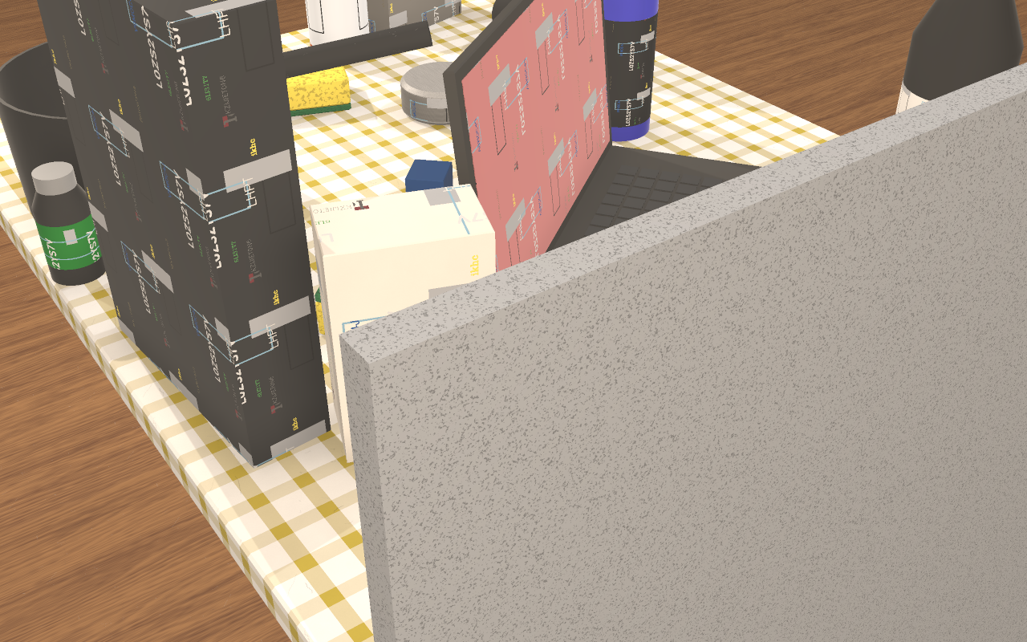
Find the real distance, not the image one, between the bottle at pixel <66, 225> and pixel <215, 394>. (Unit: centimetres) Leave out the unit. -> 23.8
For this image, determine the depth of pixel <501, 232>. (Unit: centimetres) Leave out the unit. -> 78.7
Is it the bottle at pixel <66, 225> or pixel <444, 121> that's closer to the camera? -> bottle at pixel <66, 225>
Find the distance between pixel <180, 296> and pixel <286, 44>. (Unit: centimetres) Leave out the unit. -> 67.4
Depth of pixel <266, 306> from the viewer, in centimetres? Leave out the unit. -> 66.3
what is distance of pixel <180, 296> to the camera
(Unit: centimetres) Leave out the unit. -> 69.6
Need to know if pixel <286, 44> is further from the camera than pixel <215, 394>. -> yes
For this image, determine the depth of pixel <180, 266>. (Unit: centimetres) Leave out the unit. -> 67.4
